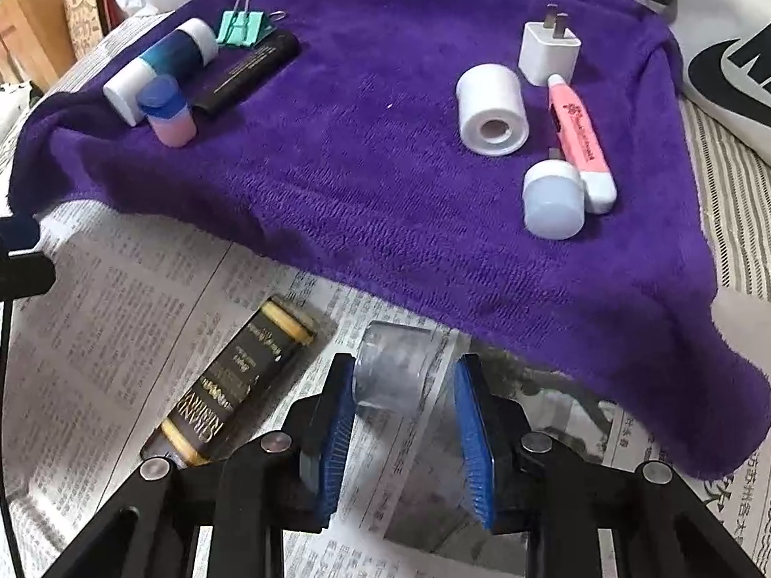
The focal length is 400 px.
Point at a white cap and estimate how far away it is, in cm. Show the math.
Location: (554, 201)
Edge pixels: (553, 159), (553, 240)
Apparent size = 240 - 159 = 81 px
True size ~ 2.9 cm
Distance from the camera = focal length * true size / apparent size = 400 * 2.9 / 81 = 14.3 cm
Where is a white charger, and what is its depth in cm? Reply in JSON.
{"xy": [550, 46], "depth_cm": 17.6}
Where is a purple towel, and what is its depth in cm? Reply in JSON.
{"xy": [366, 184], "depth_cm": 16.3}
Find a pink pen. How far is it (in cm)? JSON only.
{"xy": [579, 138], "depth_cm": 15.9}
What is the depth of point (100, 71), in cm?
18.6
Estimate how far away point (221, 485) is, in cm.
6.2
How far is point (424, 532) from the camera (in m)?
0.102
